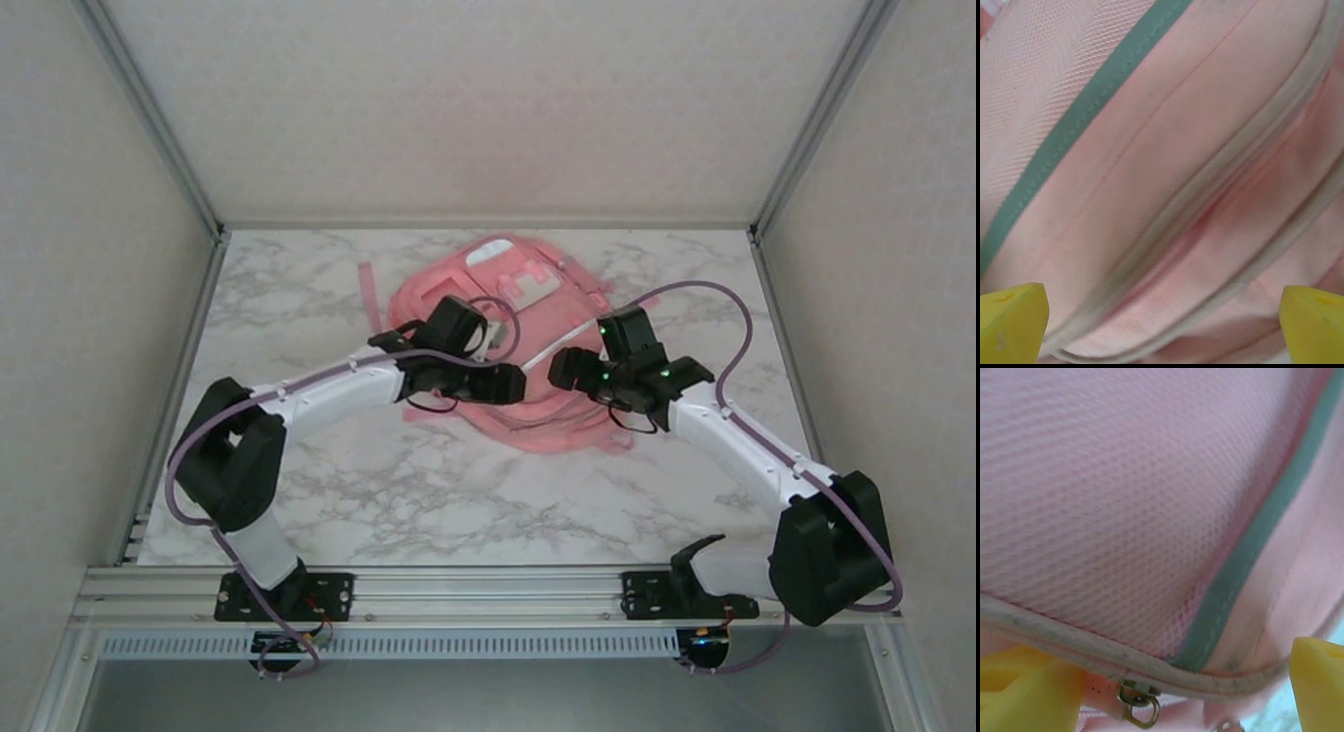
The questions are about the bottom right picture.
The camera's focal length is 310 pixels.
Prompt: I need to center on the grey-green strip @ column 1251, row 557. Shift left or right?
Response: right

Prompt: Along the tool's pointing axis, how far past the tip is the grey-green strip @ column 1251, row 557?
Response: 7 millimetres

